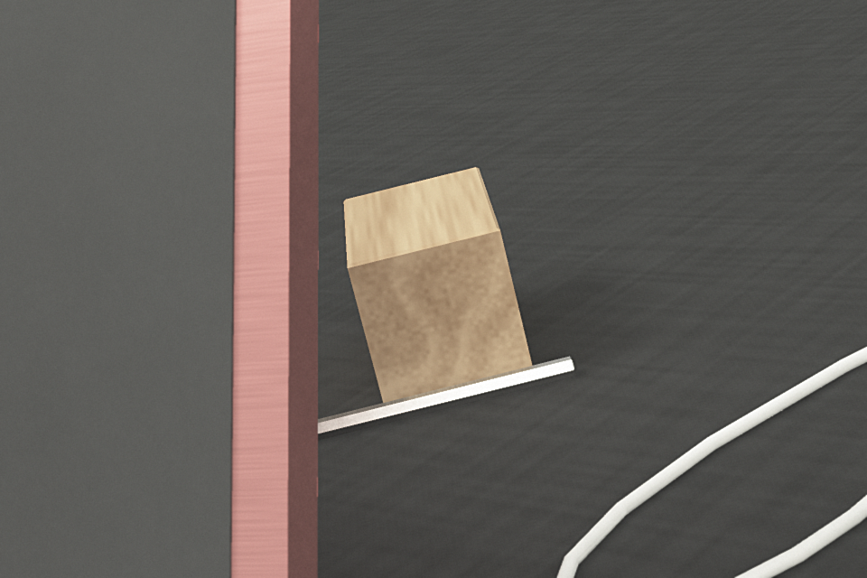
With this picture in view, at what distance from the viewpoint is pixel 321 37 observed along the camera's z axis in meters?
1.025

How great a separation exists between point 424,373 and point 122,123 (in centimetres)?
21.2

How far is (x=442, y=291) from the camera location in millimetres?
469

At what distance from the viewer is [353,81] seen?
2.920 feet

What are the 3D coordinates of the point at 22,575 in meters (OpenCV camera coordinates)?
(-0.060, 0.042, 0.271)

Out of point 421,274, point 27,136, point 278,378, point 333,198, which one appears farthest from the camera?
point 333,198

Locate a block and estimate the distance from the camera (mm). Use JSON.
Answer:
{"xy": [433, 284], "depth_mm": 468}

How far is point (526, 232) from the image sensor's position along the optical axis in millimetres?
597

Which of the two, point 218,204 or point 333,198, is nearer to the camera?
point 218,204

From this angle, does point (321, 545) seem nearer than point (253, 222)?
No

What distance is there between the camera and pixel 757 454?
0.405 m

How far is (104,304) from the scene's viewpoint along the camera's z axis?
0.888ft

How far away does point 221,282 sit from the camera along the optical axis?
0.859 ft

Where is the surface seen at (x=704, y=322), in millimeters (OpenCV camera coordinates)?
(71, 9, 486)

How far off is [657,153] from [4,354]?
40.0 centimetres

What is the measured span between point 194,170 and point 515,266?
1.006 ft

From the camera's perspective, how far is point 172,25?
0.891ft
